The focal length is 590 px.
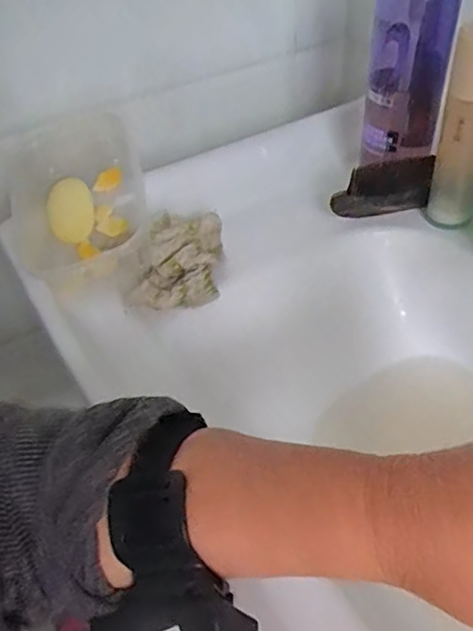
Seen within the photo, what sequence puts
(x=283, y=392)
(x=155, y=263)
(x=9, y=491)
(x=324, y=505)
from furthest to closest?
(x=283, y=392) → (x=155, y=263) → (x=9, y=491) → (x=324, y=505)

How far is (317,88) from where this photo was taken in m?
0.741

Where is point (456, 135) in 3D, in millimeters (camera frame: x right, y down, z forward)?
(179, -147, 484)

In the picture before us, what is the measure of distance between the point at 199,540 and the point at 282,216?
0.379 m

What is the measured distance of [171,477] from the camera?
0.257 metres

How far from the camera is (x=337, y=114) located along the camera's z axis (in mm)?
633

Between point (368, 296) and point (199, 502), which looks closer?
point (199, 502)

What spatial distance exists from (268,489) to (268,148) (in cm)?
44.3

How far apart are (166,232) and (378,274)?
0.200 m

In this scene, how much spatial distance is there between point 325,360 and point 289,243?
0.114 meters

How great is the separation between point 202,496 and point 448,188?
394 mm

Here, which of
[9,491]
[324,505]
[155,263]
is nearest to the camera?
[324,505]

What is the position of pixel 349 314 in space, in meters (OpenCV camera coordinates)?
(0.106, -0.001, 0.557)

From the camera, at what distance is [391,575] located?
22.2cm

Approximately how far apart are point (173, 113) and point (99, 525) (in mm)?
512

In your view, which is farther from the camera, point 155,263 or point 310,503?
point 155,263

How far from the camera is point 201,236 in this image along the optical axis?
1.665 feet

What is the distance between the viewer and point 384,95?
1.754 feet

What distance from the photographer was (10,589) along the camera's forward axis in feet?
0.886

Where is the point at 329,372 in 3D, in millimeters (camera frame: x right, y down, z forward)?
(87, 53, 557)

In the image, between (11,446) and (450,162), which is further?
(450,162)

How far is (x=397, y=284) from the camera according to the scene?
0.553 meters

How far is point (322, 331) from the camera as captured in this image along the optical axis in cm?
55.4
